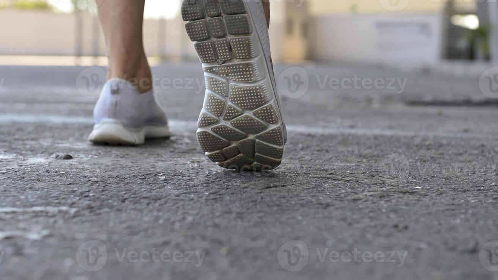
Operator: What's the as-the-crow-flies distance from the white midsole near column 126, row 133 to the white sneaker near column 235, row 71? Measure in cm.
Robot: I'd say 29.1 cm.
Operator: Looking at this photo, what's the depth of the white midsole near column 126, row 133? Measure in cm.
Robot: Depth: 122.5 cm.
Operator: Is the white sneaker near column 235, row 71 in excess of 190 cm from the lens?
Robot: no
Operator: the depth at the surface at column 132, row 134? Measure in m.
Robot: It's about 1.237 m away.
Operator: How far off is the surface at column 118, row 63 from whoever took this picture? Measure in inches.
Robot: It's 48.7 in away.
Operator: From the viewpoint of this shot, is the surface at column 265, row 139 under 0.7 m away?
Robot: no
